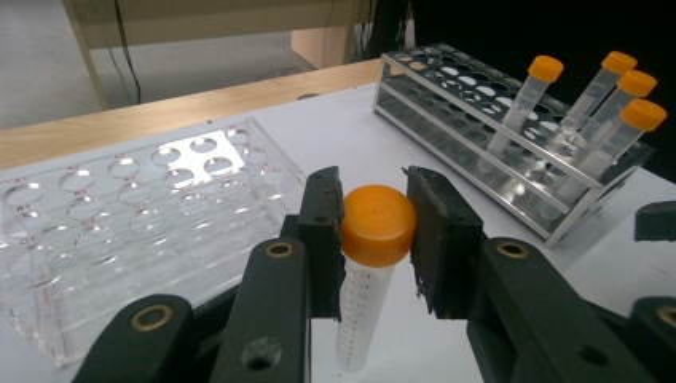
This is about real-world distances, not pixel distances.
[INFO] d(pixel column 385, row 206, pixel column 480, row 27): 49 in.
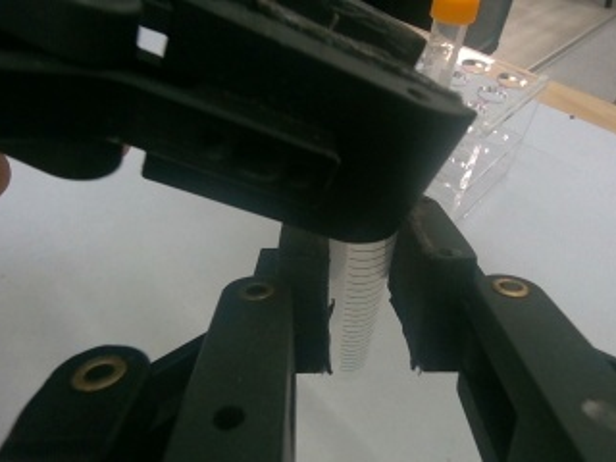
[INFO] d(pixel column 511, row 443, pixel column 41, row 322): 8 in.
